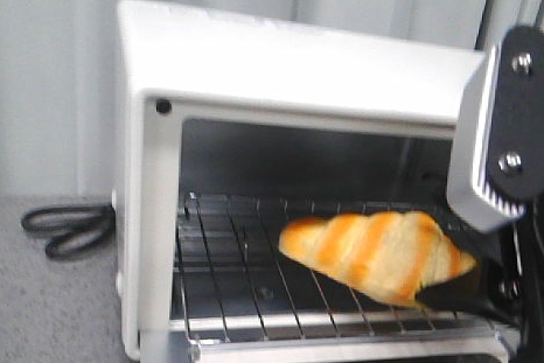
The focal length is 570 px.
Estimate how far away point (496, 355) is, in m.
0.439
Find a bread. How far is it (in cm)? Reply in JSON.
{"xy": [389, 255], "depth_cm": 37.4}
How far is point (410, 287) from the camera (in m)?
0.369
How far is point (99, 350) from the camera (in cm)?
41.2
